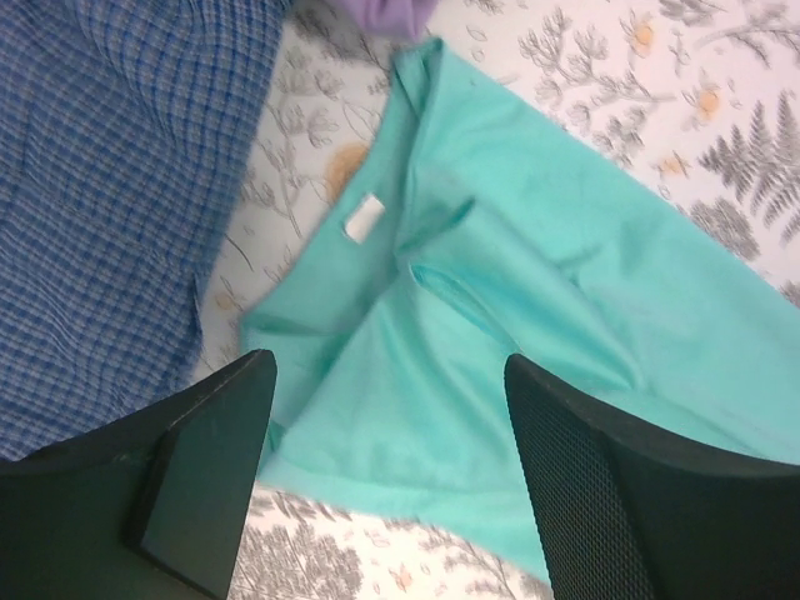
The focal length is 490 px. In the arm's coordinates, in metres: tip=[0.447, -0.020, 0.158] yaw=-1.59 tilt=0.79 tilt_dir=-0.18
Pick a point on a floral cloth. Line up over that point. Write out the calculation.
Floral cloth: at (681, 88)
Going straight down, the gripper lands at: (349, 312)
Error right in the picture ≈ 0.200 m
Error up in the picture ≈ 0.136 m
Picture right, in the arm's axes = (cos(yaw), sin(yaw)) = (cos(-1.59), sin(-1.59)) = (-0.019, -1.000)
Picture up, in the arm's axes = (-sin(yaw), cos(yaw)) = (1.000, -0.019)
Move = error right × picture right + error up × picture up = 0.200 × (-0.019, -1.000) + 0.136 × (1.000, -0.019) = (0.132, -0.203) m
Goal = tip + move = (0.447, -0.020) + (0.132, -0.203) = (0.579, -0.223) m
Distance to move = √(0.132² + (-0.203)²) = 0.242 m
Lined up before the move (within 0.02 m)? 0.242 ≥ 0.02, so no
